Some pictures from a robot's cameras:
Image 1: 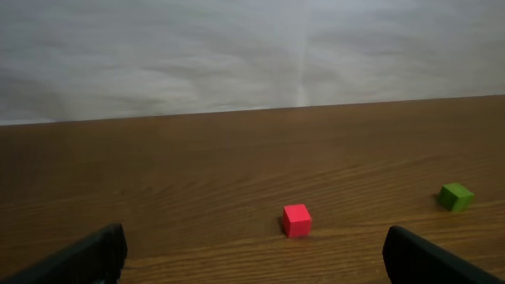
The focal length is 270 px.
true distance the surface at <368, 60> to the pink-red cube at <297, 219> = 51.5 cm
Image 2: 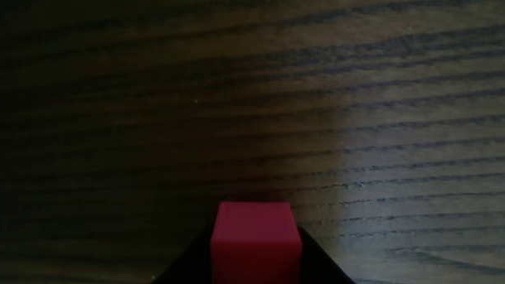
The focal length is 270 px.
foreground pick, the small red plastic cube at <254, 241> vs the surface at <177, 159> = the small red plastic cube at <254, 241>
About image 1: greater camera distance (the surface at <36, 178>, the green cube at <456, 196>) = the surface at <36, 178>
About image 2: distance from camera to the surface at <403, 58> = 9.2 cm
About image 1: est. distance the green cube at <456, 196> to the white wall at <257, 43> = 45.7 cm
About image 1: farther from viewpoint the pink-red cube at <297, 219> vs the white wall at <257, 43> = the white wall
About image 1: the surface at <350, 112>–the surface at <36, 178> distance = 64.1 cm
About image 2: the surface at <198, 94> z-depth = 9.2 cm
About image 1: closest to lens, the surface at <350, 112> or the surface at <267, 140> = the surface at <267, 140>
